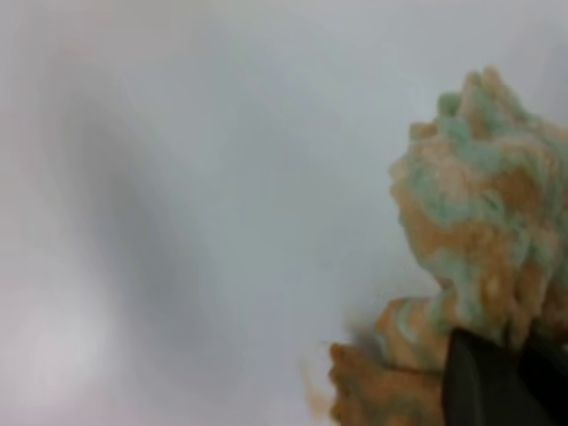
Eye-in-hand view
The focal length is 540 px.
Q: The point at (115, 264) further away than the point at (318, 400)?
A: yes
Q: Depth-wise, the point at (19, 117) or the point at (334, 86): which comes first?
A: the point at (334, 86)
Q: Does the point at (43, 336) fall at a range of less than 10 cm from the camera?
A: no
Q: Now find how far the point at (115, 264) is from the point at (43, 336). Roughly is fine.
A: 5 cm
